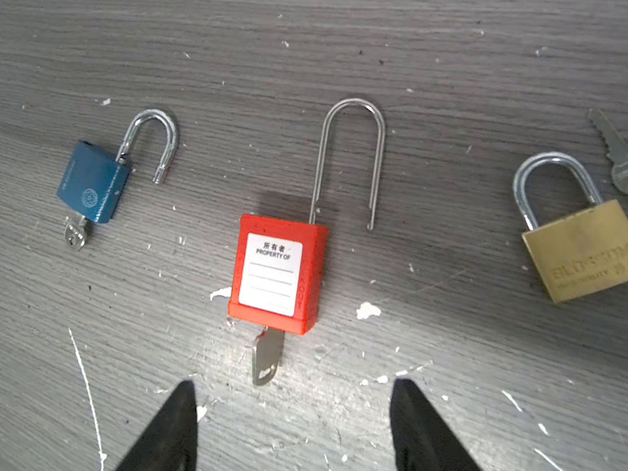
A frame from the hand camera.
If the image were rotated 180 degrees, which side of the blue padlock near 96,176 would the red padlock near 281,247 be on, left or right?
left
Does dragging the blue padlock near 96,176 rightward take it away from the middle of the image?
no
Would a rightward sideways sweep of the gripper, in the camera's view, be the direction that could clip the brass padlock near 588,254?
yes
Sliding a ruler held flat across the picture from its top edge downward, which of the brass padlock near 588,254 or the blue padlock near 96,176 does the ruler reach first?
the blue padlock
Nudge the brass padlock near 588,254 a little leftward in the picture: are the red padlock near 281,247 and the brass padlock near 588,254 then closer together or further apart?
closer together
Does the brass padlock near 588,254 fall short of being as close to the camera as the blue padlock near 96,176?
no
